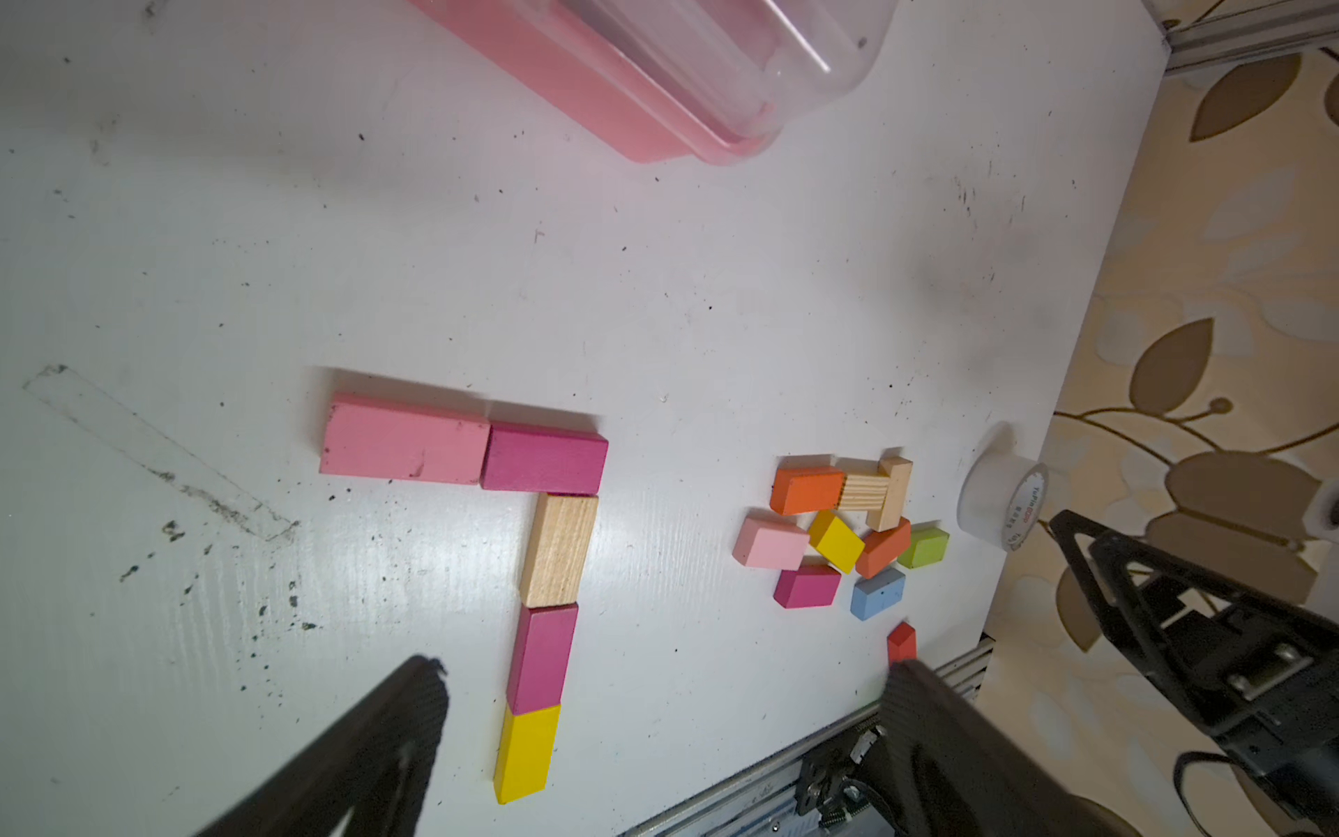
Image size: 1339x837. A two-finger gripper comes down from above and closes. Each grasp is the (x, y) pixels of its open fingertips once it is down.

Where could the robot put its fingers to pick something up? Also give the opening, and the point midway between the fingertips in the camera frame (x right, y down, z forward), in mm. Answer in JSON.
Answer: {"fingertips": [[499, 620], [587, 607]], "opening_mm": 51, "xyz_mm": [-69, 104, 266]}

